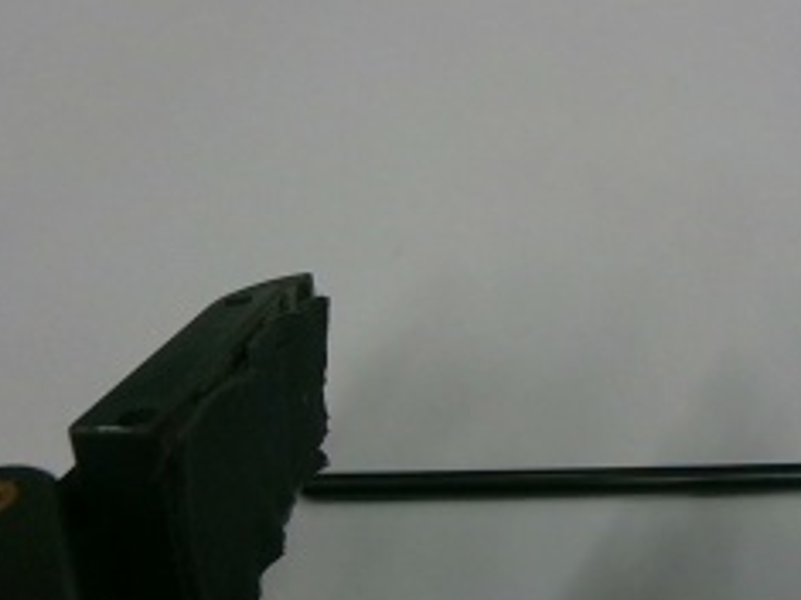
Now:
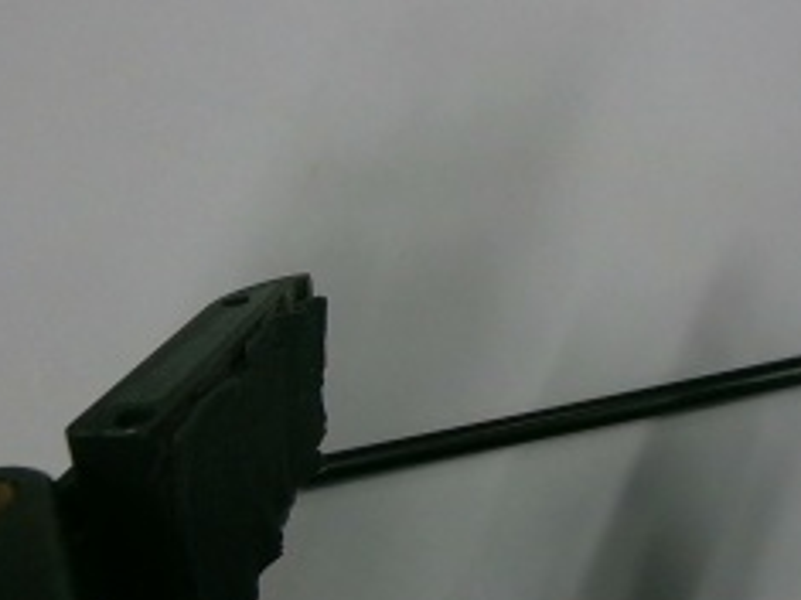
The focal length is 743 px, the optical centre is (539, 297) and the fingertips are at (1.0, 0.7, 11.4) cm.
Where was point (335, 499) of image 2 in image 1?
[335, 517]
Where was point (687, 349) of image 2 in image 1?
[681, 439]
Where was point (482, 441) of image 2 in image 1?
[478, 486]
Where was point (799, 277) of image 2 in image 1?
[791, 395]
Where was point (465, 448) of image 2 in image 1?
[462, 490]
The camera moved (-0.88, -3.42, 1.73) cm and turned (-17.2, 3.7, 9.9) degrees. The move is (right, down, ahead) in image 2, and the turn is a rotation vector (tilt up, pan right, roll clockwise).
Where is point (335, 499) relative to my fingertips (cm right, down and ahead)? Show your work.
In image 1: (335, 517)
Lens distortion: small
Without the rotation = (335, 517) rotated by (17.2, -3.7, -9.9) degrees = (315, 325)
Shift in y = 325 - 499 = -174 px
Pixels from centre = 325 - 297 = 28 px
Depth = (focal length · move down - pixels from centre · move ahead) / shift = (743 · (-3.42) - 28 · 1.73) / (-174) = (-2541.06 - 48.44) / (-174) = -2589.5 / (-174) = 14.9 cm
Right of the camera = (x - centre x) · depth / focal length = (335 - 539) · 14.9 / 743 = -4.1 cm
Down from the camera = (y - centre y) · depth / focal length = (499 - 297) · 14.9 / 743 = 4.1 cm
From the fingertips = (right, down, depth) - fingertips = (-4.1, 4.1, 14.9) - (1.0, 0.7, 11.4) = (-5.1, 3.4, 3.5) cm
Would the fingertips close on that exact spot? no
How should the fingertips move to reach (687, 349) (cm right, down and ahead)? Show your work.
In image 1: (681, 439)
Lens distortion: small
Without the rotation = (681, 439) rotated by (17.2, -3.7, -9.9) degrees = (634, 193)
Shift in y = 193 - 349 = -156 px
Pixels from centre = 193 - 297 = -104 px
Depth = (focal length · move down - pixels from centre · move ahead) / shift = (743 · (-3.42) - (-104) · 1.73) / (-156) = (-2541.06 - (-179.92)) / (-156) = -2361.14 / (-156) = 15.1 cm
Right of the camera = (x - centre x) · depth / focal length = (687 - 539) · 15.1 / 743 = 3.0 cm
Down from the camera = (y - centre y) · depth / focal length = (349 - 297) · 15.1 / 743 = 1.1 cm
From the fingertips = (right, down, depth) - fingertips = (3.0, 1.1, 15.1) - (1.0, 0.7, 11.4) = (2.0, 0.4, 3.7) cm
Would the fingertips close on that exact spot? no
